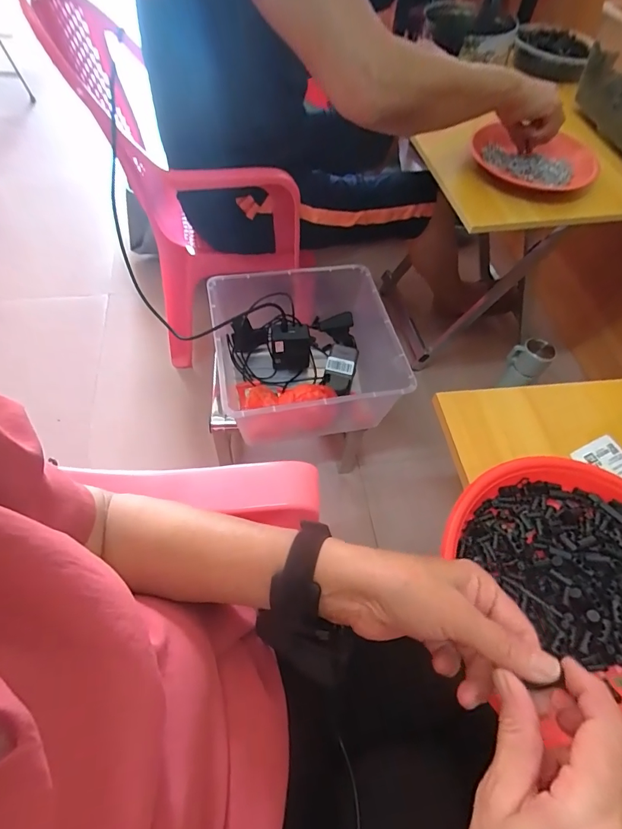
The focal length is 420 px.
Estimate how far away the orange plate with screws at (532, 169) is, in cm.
66.9
